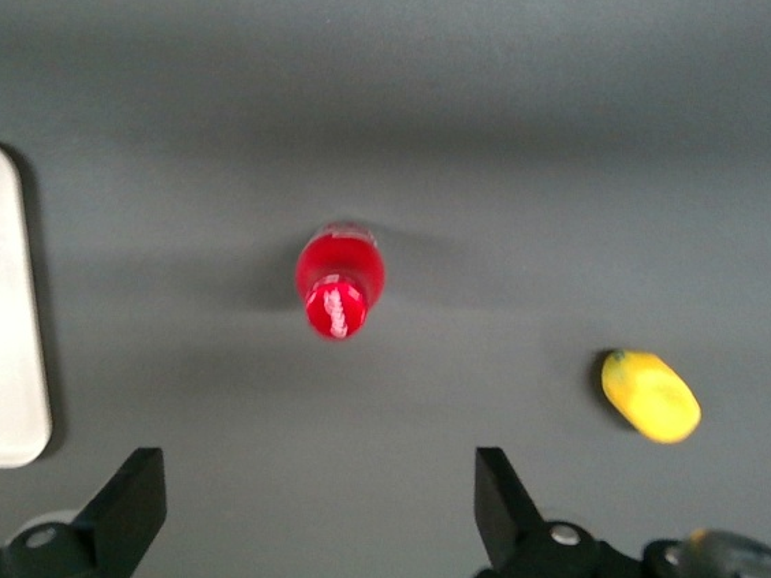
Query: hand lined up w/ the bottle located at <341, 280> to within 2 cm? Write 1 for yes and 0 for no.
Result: 0
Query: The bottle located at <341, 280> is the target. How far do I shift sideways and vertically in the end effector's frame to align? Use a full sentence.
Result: The alignment correction needed for the bottle located at <341, 280> in the end effector's frame is 7 mm to the right and 42 mm up.
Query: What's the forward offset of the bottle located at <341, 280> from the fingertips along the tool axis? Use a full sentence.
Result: Only counting the approach direction, the bottle located at <341, 280> is forward of the fingertip plane by 78 mm.
